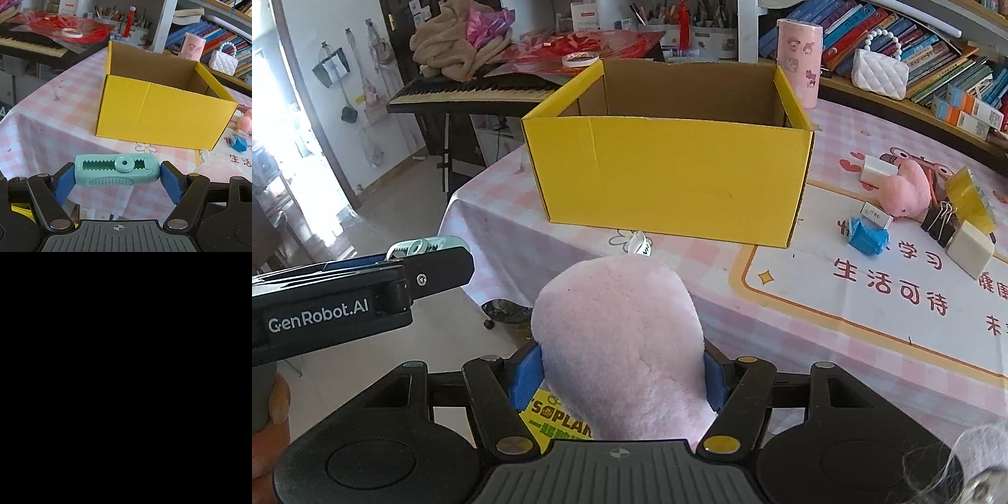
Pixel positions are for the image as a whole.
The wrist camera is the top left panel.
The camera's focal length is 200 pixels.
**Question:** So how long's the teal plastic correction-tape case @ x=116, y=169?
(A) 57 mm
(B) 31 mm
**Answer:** A

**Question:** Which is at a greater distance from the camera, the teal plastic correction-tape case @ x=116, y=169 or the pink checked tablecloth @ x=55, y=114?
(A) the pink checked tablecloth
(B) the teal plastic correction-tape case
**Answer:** A

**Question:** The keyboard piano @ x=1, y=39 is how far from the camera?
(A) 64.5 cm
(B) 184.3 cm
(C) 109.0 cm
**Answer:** A

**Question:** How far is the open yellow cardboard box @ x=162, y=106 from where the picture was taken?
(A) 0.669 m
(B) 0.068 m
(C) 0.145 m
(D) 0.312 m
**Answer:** D

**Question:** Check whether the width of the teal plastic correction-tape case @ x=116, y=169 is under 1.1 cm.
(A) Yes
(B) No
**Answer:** B

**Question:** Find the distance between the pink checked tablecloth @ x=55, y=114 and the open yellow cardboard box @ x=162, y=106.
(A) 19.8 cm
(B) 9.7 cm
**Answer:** A

